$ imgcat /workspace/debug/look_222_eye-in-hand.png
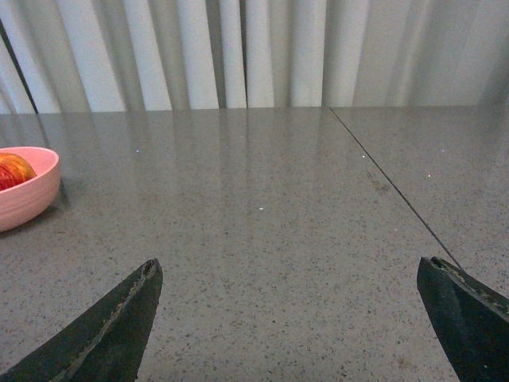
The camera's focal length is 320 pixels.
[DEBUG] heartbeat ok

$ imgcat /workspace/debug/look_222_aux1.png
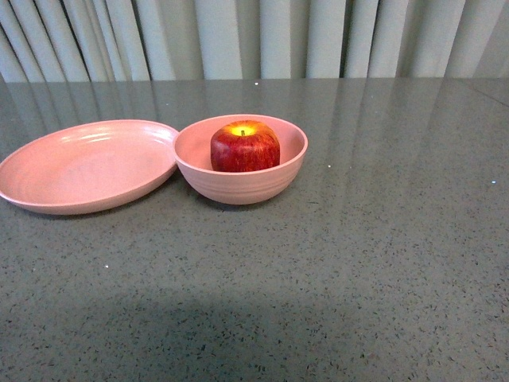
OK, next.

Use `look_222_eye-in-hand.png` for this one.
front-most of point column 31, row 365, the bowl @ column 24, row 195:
point column 31, row 365
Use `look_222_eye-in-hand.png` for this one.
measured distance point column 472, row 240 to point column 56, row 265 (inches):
15.3
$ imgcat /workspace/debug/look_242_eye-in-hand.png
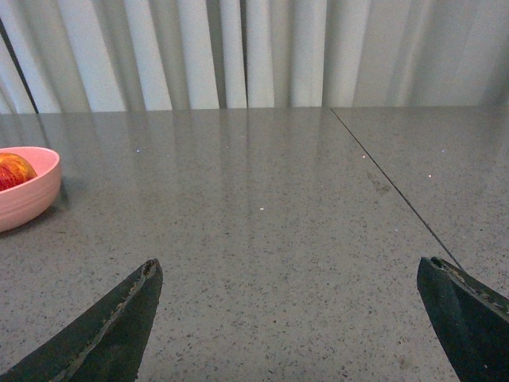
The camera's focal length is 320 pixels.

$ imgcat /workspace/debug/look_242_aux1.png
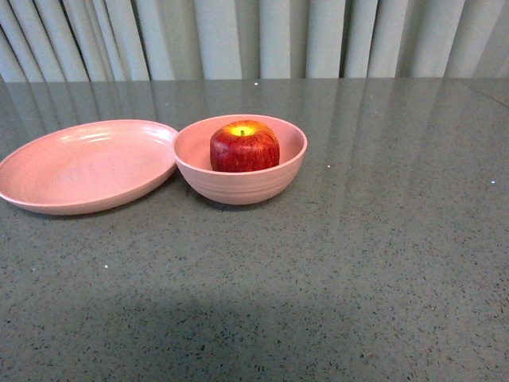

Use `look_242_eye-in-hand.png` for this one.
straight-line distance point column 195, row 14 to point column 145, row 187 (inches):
16.2
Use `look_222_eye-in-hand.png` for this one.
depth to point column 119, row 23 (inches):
25.6
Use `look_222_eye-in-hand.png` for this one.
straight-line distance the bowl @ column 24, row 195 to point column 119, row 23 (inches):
20.0
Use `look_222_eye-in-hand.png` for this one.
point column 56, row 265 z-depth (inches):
11.0
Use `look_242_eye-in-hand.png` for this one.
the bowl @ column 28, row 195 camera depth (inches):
11.8
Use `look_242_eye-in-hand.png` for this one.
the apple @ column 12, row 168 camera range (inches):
12.7
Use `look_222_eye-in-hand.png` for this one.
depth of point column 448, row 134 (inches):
22.0
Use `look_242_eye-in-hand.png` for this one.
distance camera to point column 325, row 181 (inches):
16.2
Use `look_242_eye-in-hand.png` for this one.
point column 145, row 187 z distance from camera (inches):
15.9
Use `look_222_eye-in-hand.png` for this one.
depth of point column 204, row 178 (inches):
16.6
